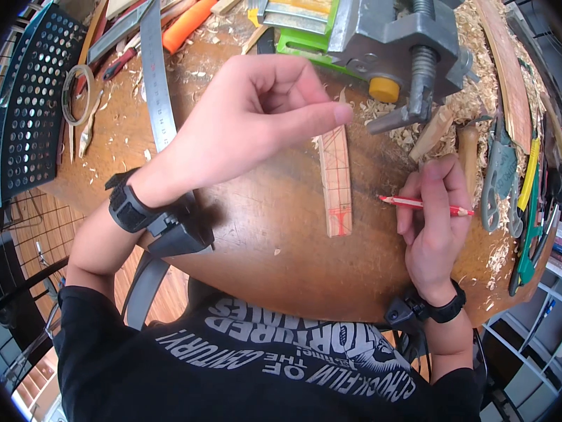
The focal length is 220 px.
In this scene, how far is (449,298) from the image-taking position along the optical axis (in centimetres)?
15.6

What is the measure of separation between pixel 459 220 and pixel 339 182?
0.361ft

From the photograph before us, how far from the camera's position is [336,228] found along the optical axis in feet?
0.639

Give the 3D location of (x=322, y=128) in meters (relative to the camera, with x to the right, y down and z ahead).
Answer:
(0.025, -0.050, 0.121)

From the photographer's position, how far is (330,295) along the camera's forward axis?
22.5 cm

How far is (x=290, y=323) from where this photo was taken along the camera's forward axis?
10.56 inches

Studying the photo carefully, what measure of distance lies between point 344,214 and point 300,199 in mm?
44

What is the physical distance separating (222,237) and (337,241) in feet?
0.381

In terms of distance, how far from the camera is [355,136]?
18.8cm

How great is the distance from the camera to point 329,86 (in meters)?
0.177

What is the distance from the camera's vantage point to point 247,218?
0.679 feet

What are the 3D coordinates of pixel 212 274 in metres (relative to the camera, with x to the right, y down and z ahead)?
(-0.075, 0.070, 0.223)

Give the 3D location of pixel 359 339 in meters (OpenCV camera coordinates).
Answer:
(0.095, 0.157, 0.217)

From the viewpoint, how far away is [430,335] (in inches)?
8.73

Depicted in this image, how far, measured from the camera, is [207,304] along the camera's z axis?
11.27 inches
